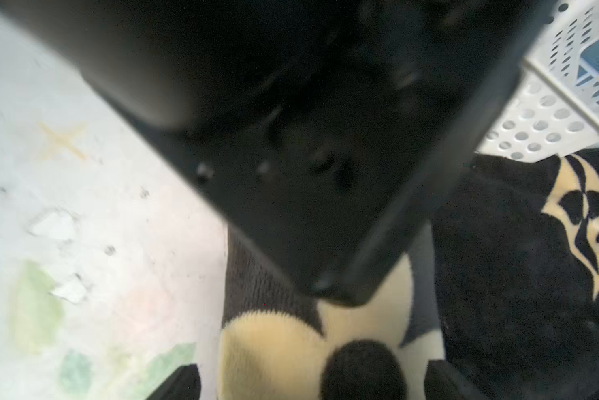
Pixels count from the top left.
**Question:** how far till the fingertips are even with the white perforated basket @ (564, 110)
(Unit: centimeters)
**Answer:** 15.3

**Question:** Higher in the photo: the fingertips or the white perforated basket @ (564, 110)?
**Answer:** the white perforated basket @ (564, 110)

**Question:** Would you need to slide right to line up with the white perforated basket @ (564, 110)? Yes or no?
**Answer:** yes

